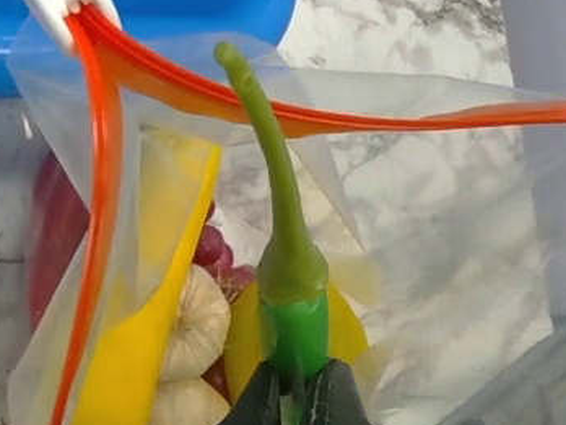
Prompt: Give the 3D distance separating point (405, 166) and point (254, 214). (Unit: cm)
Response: 14.4 centimeters.

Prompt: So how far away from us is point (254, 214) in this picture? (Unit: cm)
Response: 38.4 centimeters.

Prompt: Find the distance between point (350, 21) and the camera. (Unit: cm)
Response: 45.8 centimeters.

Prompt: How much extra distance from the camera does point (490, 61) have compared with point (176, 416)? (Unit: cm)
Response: 31.4 centimeters.

